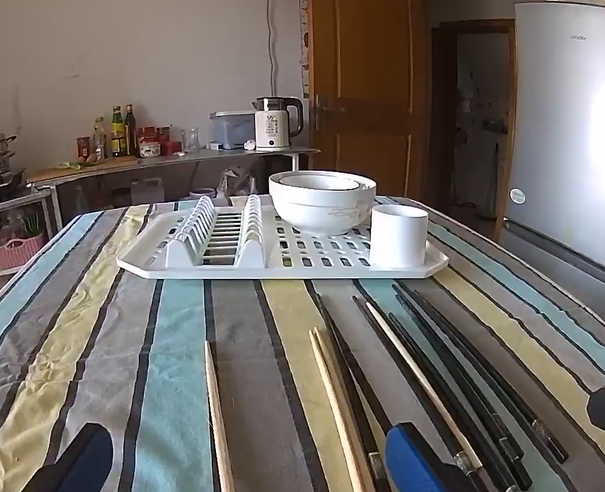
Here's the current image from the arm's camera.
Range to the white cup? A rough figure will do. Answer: ~410mm
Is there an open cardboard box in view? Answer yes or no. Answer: no
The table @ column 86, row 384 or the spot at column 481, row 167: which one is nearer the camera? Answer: the table @ column 86, row 384
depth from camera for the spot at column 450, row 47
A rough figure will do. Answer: ~3048mm
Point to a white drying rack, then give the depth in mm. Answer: column 285, row 251, 462mm
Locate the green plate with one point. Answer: I don't see a green plate.
